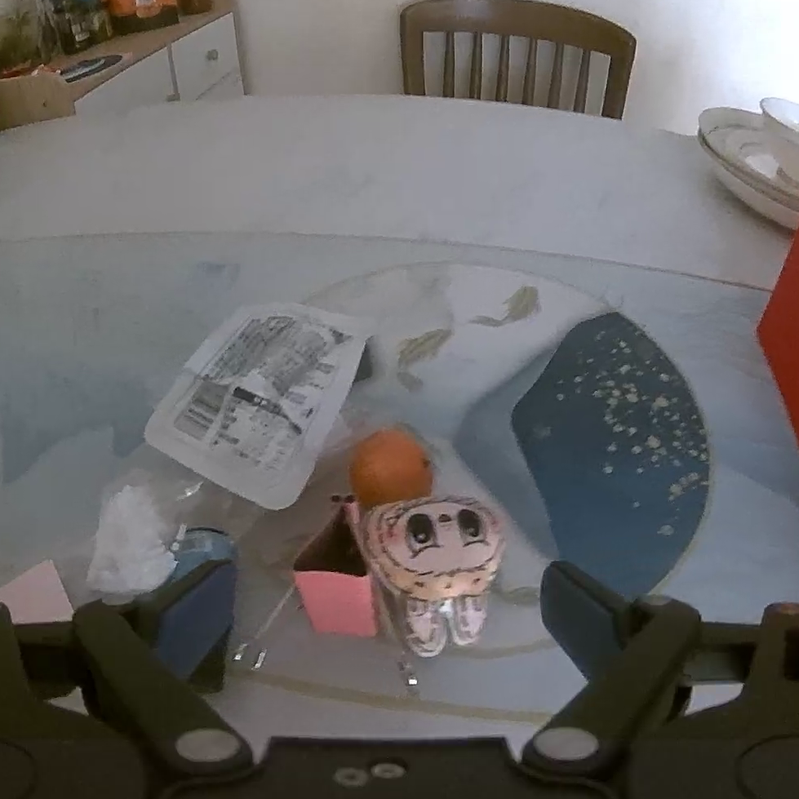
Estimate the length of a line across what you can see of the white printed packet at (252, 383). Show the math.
Real size ≈ 6.3 cm
Edge pixels: (194, 355), (334, 423)
Size in pixels = √((334 − 194)² + (423 − 355)²) = 156 px
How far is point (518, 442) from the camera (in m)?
0.279
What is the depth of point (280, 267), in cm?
37.9
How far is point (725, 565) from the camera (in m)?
0.230
